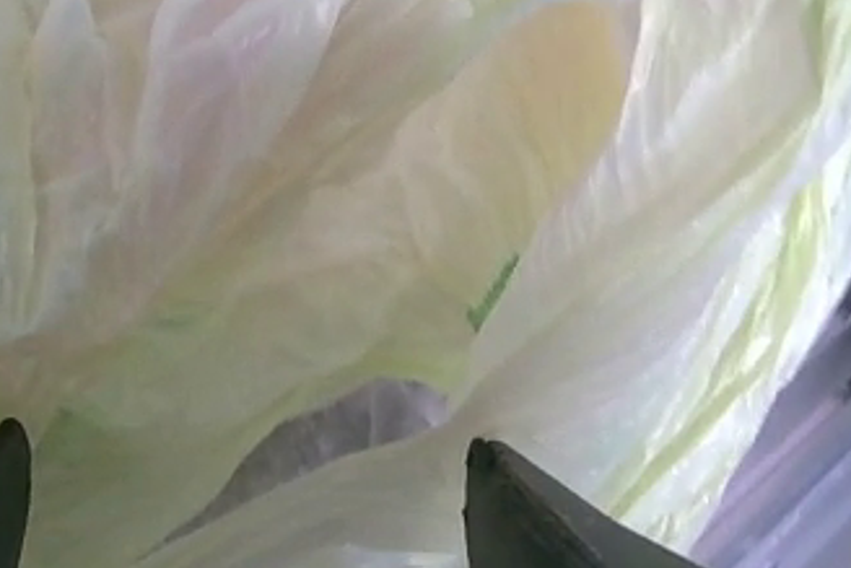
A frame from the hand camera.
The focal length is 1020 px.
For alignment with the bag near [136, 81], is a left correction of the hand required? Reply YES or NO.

YES

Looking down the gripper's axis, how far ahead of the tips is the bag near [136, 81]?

The bag near [136, 81] lies ahead of the gripper tips, along the gripper axis, by 1.8 inches.

